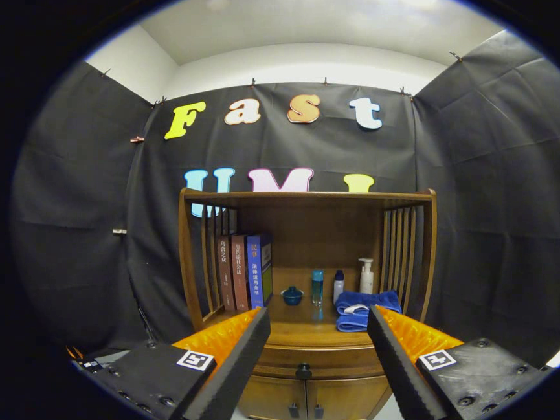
### Taking 60 cm as the threshold, is the point at column 182, row 181 beyond it from the camera? (Y/N)
Y

### Compute the depth of the point at column 430, row 88 in camera coordinates. Give it in cm.
Depth: 87.7 cm.

### Give a pixel on the small blue bowl, and its distance along the optical axis in cm.
column 292, row 296, 62.1 cm

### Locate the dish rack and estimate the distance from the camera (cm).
I can't find the dish rack in this picture.

### Which sits in front relative to the camera, the drawer at column 315, row 359 or the point at column 343, row 91?
The closer one is the drawer at column 315, row 359.

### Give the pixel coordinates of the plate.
This photo doesn't show any plate.

